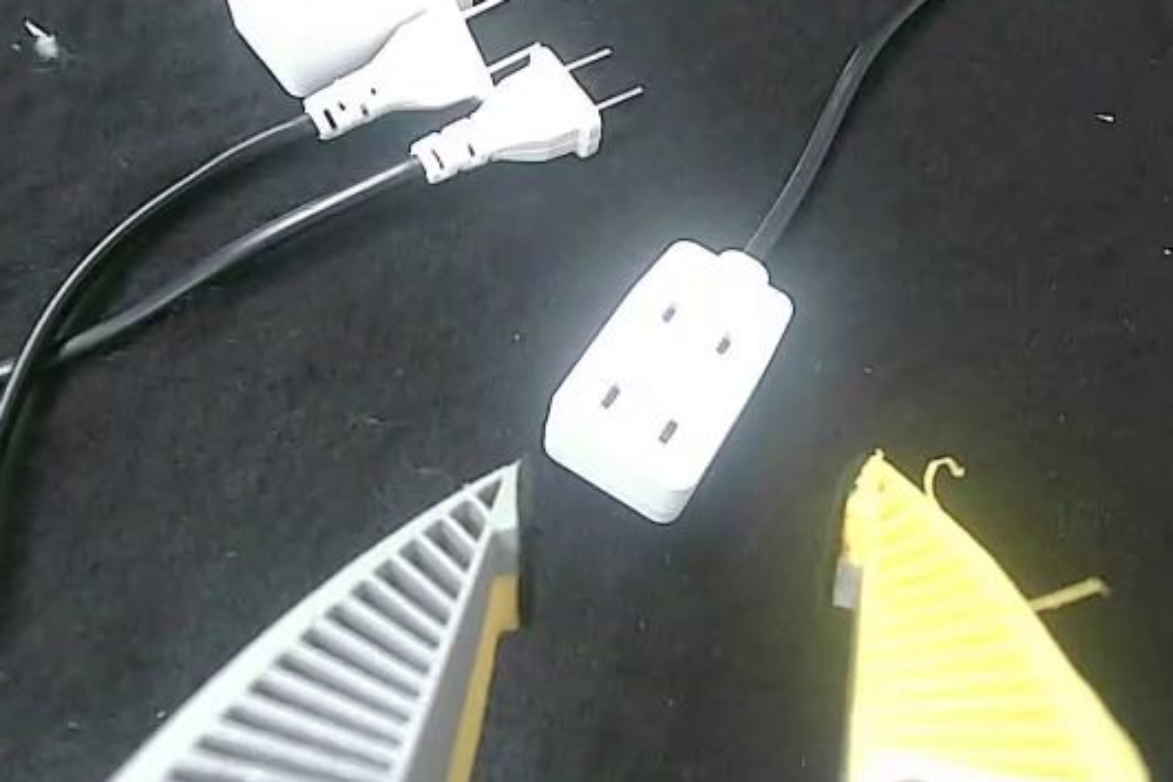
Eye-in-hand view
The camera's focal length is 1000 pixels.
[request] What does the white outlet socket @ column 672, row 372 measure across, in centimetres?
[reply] 3.0
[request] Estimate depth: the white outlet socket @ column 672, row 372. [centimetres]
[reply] 18.0
